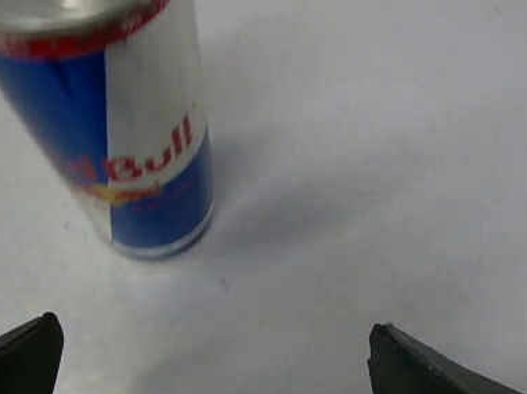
What's the camera depth reading for the can at pixel column 78, row 22? A rough figure will do. Answer: 10 cm.
Is my end effector aligned on the can at pixel column 78, row 22 inside 4 cm? Answer yes or no. Answer: No.
